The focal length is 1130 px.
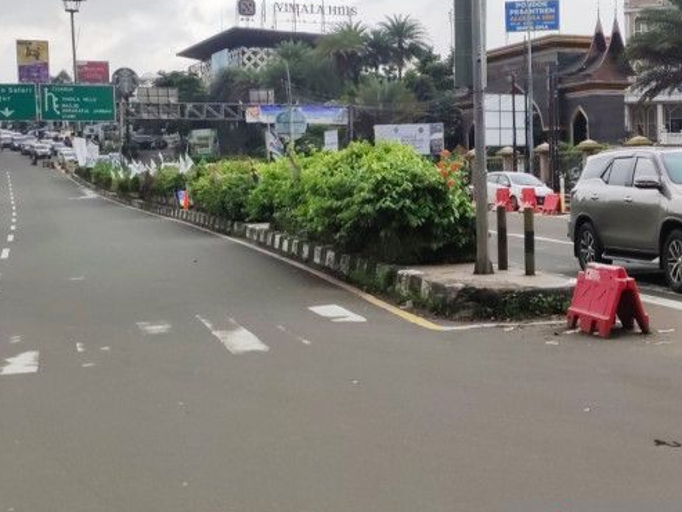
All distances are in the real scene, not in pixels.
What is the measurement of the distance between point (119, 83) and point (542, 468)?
2284 inches

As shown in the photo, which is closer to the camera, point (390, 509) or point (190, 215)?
point (390, 509)

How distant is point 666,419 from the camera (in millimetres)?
6788

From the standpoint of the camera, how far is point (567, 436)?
253 inches

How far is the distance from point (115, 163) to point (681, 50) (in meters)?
40.3

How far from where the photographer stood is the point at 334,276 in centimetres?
1637

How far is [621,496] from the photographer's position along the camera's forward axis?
5.27 metres

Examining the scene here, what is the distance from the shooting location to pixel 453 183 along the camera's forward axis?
14.2 meters

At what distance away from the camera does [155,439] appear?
6688mm

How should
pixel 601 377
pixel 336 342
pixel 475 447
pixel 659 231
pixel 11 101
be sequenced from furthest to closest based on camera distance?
pixel 11 101
pixel 659 231
pixel 336 342
pixel 601 377
pixel 475 447

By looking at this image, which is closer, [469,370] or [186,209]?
[469,370]

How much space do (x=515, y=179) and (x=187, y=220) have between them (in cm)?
1061

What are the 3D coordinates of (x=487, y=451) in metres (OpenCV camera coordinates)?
(0.79, 1.06, 6.16)

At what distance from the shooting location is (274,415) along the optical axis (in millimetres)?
7238

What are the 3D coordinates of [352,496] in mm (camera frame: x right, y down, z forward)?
(52, 1142, 5407)

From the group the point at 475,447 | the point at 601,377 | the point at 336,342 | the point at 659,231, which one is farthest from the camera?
the point at 659,231

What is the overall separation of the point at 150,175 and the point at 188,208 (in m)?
13.1

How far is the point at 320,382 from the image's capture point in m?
8.33

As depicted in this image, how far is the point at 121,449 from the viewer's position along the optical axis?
648cm

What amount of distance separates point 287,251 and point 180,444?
1358 centimetres

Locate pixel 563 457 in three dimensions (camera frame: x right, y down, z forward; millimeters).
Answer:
(1171, 1058, 5976)

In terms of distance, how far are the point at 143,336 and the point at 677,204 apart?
6283mm

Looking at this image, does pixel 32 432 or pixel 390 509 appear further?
pixel 32 432
